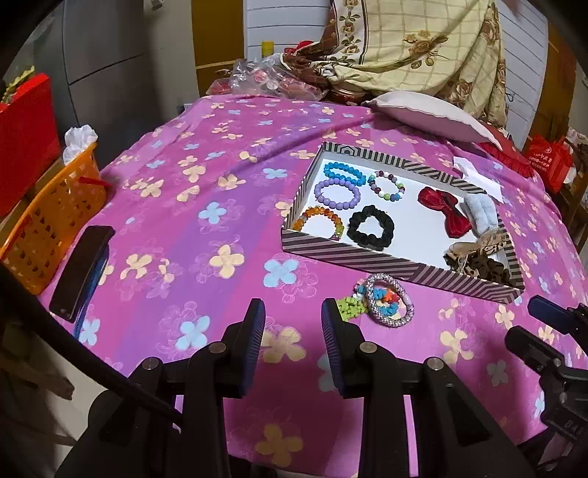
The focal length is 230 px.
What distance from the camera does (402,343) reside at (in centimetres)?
18.8

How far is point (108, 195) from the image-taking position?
0.336m

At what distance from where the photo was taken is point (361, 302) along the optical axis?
0.696 ft

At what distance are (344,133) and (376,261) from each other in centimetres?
39.3

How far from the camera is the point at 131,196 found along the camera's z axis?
0.319 metres

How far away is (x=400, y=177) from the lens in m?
0.365

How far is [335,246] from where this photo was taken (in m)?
0.223

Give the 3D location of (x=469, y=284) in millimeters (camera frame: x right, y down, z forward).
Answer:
(201, 43, 199)

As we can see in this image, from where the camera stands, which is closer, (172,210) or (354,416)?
(354,416)

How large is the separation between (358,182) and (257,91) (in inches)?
26.25

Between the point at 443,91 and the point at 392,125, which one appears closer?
the point at 392,125

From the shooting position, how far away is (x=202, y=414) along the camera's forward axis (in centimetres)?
4.6

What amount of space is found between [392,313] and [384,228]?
11.4cm

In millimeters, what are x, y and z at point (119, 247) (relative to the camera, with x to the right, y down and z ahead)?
(-249, 1, 253)

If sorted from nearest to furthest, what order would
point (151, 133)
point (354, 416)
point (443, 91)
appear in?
point (354, 416)
point (151, 133)
point (443, 91)

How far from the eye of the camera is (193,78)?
3.472 ft

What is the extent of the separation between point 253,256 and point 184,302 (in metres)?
0.093
